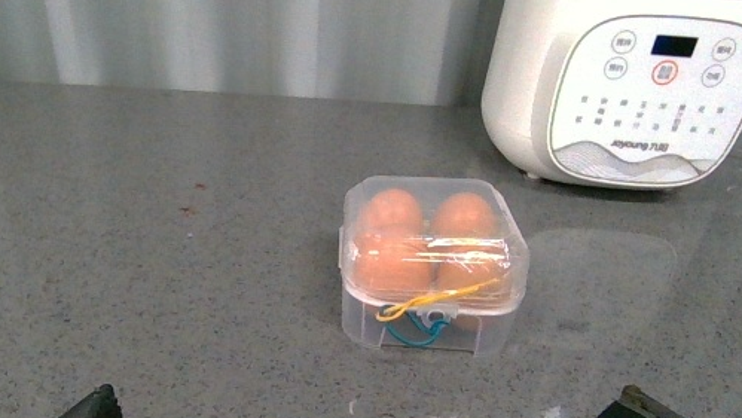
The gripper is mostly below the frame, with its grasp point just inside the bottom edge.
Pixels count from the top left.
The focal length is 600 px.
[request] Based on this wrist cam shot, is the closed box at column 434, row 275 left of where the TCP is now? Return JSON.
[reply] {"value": false}
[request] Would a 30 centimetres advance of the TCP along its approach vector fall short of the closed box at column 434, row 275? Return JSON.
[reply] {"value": false}
